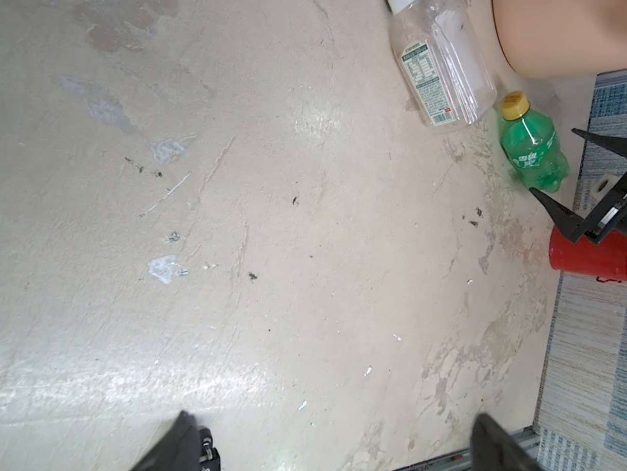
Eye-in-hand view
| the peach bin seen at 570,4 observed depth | 0.350 m |
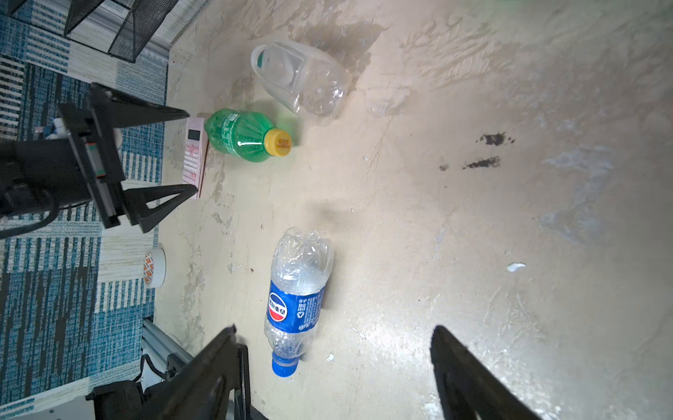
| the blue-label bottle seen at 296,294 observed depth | 0.222 m |
